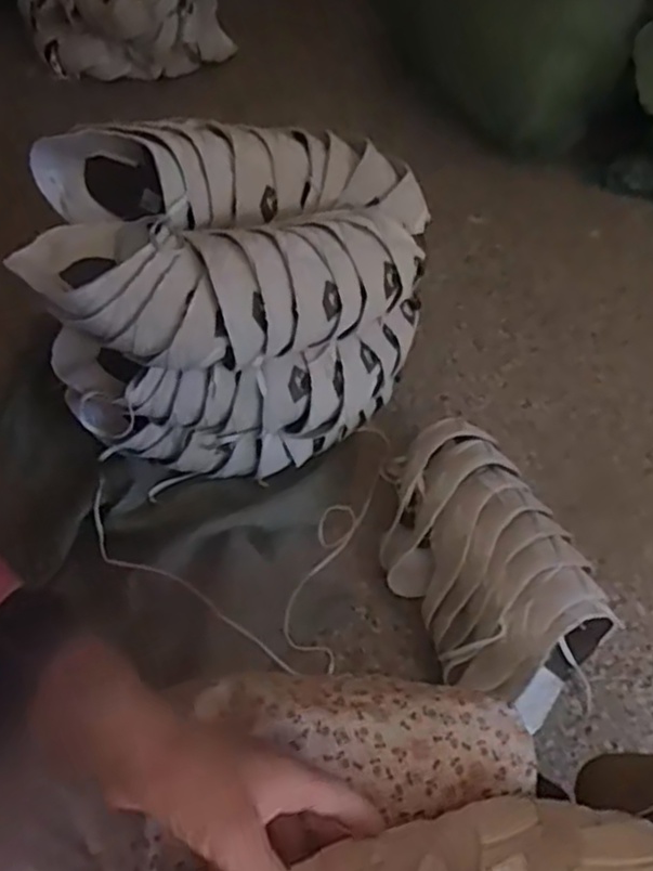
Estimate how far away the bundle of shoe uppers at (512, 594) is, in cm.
91.9
